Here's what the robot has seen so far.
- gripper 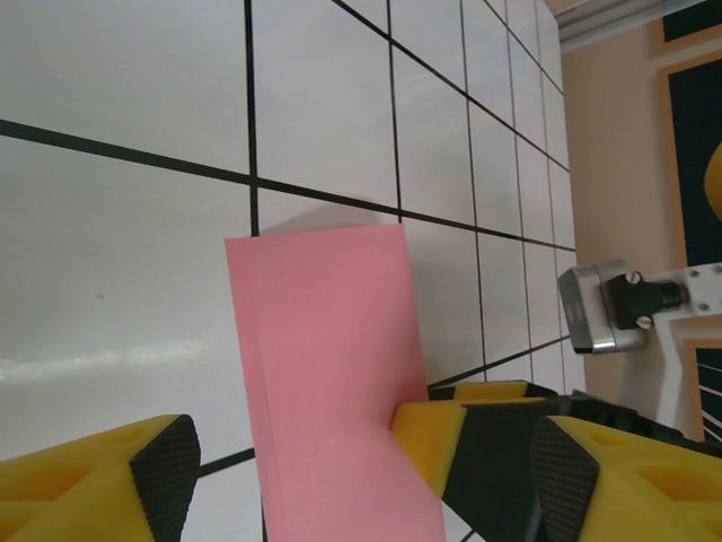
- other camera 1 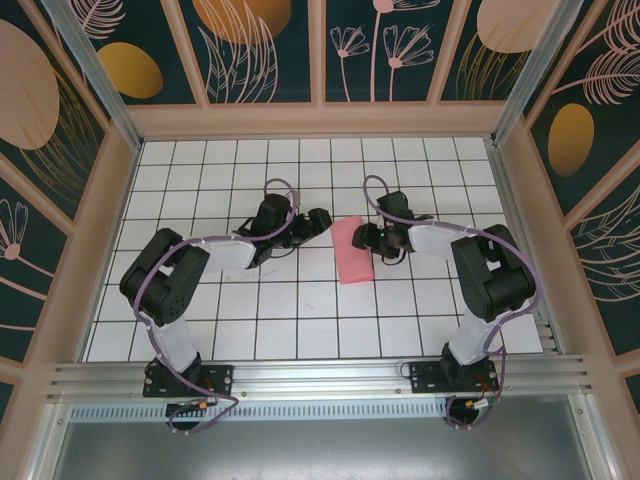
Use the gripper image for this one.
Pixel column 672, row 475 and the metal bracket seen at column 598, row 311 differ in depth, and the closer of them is pixel column 672, row 475.
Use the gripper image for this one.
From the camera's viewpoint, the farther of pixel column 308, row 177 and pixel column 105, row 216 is pixel column 308, row 177.
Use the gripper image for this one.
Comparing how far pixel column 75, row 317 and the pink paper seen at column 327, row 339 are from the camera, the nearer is pixel column 75, row 317.
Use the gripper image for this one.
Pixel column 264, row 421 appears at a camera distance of 164 mm.
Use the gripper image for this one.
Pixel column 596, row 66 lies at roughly 612 mm from the camera.
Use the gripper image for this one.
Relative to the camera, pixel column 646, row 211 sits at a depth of 567 mm.
